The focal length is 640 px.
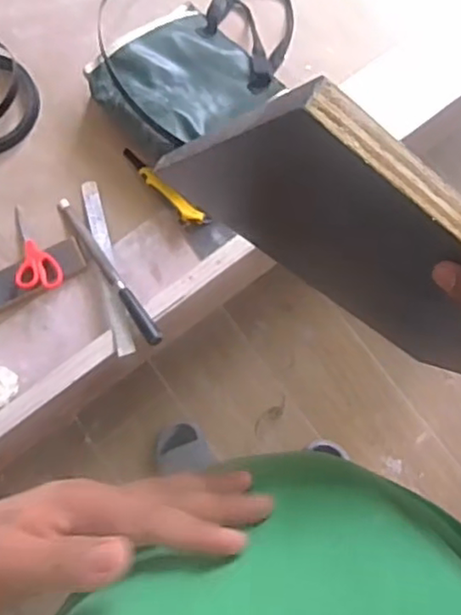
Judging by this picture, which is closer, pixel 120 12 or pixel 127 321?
pixel 127 321

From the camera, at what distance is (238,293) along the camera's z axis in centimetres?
136.6

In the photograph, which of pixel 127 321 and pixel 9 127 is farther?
pixel 9 127

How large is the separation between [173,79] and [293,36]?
0.242 metres

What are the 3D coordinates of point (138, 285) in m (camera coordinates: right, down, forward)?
(-0.151, -0.037, 1.119)

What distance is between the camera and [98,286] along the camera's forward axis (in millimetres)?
1099

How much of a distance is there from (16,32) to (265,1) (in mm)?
451

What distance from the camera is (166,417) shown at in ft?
4.498

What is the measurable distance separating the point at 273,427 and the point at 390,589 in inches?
42.27

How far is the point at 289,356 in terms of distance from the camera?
1372 mm

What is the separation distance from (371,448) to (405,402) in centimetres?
12.1

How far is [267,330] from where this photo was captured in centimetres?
137.5

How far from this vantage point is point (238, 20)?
1154 millimetres

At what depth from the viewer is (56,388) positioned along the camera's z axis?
1058 millimetres

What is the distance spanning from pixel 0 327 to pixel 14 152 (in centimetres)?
30.8

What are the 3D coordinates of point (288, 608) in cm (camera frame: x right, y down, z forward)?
(2.6, 13.1, 27.9)

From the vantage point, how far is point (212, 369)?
137.8 cm

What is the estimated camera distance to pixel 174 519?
32.3 centimetres

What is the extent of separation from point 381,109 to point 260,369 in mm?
591

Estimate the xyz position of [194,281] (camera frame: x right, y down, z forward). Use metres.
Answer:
(-0.053, -0.042, 1.058)
